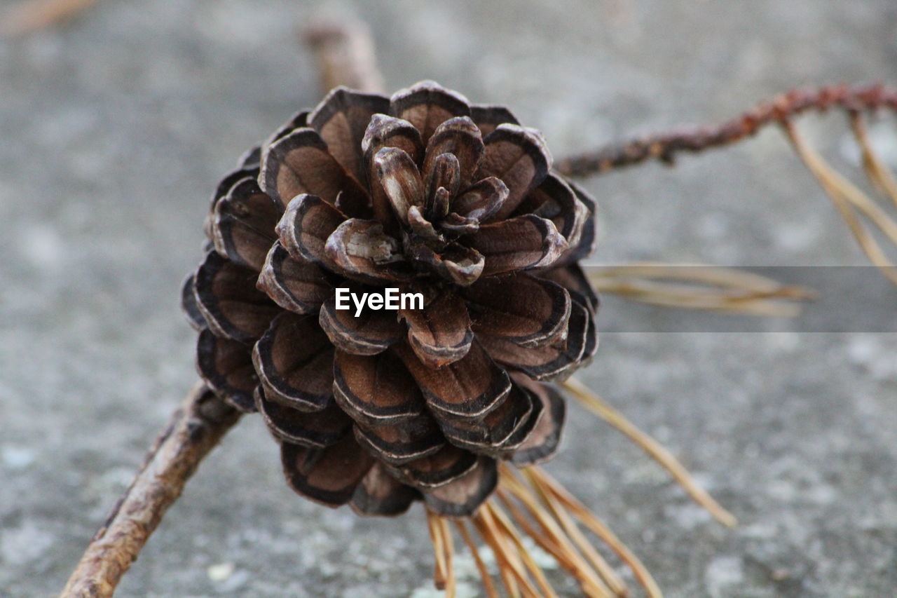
Edge to edge, how wide is the pine cone located at [409, 240] (centimetres)? Round it. Answer: Roughly 5 cm.
Depth to the pine cone located at [409, 240], please. I need it in centimetres. Round it. Answer: About 15 cm.
